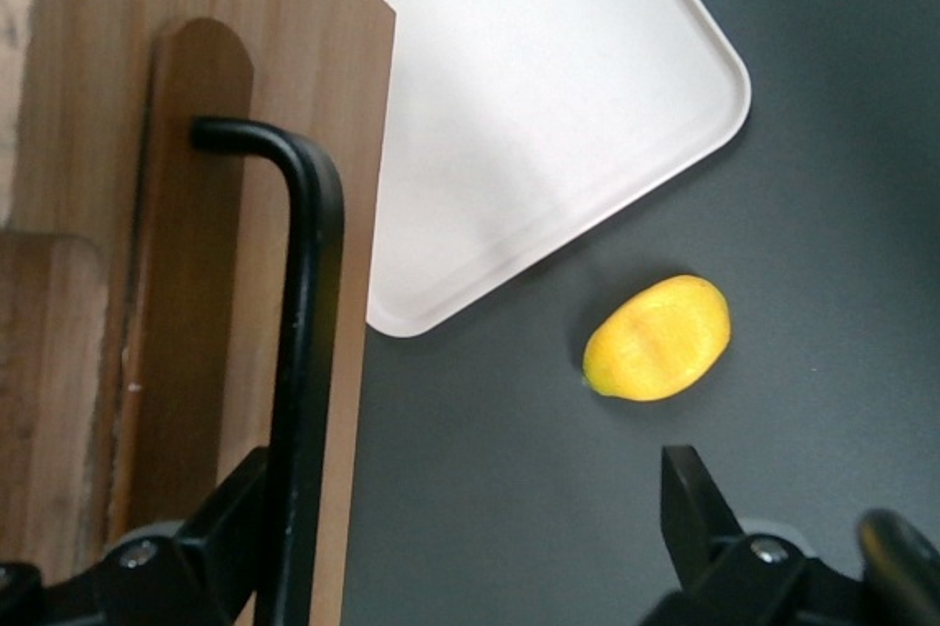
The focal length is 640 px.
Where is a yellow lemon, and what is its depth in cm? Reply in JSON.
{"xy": [667, 336], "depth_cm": 32.7}
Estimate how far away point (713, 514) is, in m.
0.11
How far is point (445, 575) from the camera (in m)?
0.39
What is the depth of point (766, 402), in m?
0.35
